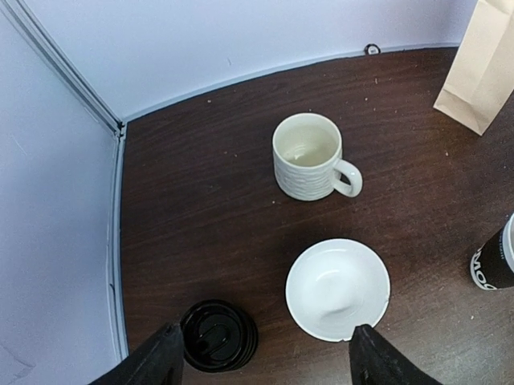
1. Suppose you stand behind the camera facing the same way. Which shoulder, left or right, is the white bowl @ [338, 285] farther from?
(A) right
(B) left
B
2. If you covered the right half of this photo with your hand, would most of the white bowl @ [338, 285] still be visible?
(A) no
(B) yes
A
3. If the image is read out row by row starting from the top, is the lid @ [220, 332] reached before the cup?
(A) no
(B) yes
A
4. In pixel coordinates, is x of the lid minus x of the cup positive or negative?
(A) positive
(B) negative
B
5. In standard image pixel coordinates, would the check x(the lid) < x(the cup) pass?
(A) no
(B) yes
B
